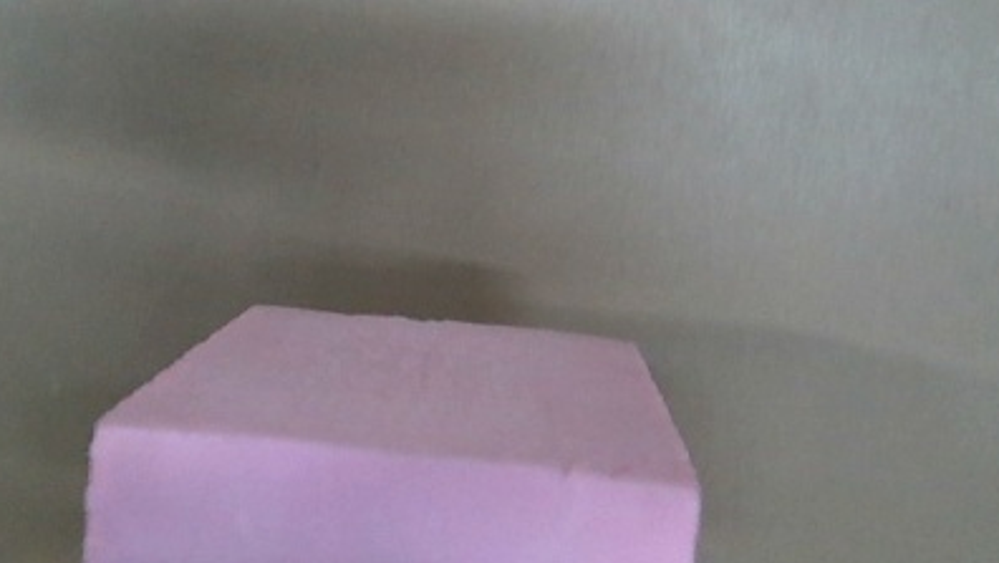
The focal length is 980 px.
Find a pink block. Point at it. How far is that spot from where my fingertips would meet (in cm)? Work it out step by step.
Where the fingertips would meet: pixel (413, 518), depth ≈ 16.4 cm
Pink block: pixel (384, 539), depth ≈ 10.3 cm
Forward = object depth - fingertip depth = 10.3 - 16.4 = -6.1 cm
Right of the fingertips ≈ 0.1 cm
Down from the fingertips ≈ -2.0 cm
Distance = sqrt(forward^2 + right^2 + down^2) = sqrt((-6.1)^2 + 0.1^2 + (-2.0)^2) = 6.4 cm
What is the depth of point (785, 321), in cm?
20.6
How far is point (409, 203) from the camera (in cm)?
20.6
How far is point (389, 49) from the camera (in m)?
0.20
